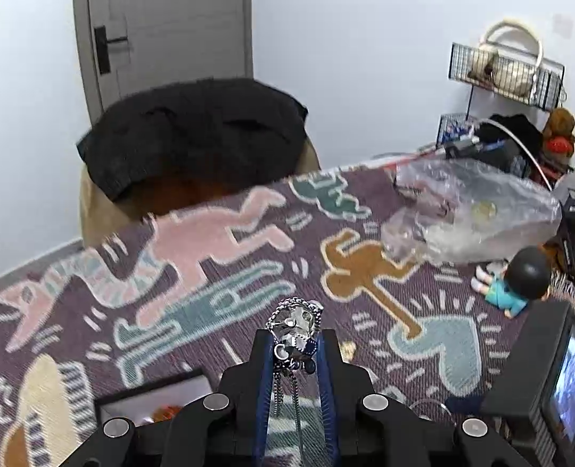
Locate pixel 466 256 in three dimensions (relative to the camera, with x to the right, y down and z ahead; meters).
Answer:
(0.220, 0.025, 0.360)

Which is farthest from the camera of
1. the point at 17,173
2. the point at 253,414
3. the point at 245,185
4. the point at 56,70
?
the point at 17,173

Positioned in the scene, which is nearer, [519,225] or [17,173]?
[519,225]

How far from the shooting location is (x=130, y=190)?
0.557m

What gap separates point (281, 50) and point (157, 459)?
160.0cm

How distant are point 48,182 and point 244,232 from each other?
54.83 inches

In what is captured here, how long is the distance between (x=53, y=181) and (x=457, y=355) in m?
1.701

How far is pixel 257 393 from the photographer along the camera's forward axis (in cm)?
8.1

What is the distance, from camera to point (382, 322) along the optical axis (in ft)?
1.113

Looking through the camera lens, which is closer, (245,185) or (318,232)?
(318,232)

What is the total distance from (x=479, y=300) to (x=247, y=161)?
18.64 inches

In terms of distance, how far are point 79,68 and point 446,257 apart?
5.138 ft

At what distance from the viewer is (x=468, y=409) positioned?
225mm

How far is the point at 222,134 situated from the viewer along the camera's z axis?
24.59 inches

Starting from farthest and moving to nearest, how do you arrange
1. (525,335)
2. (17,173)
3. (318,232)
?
1. (17,173)
2. (318,232)
3. (525,335)

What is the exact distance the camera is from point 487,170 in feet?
1.389

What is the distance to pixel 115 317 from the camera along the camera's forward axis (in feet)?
1.119

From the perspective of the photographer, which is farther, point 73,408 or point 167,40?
point 167,40

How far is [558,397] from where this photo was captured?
0.108m

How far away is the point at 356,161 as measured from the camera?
1259 millimetres

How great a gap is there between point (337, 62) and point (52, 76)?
4.038 feet

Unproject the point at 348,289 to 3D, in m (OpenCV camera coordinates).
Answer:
(0.072, 0.066, 0.379)

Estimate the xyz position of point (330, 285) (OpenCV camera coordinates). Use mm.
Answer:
(51, 62, 384)
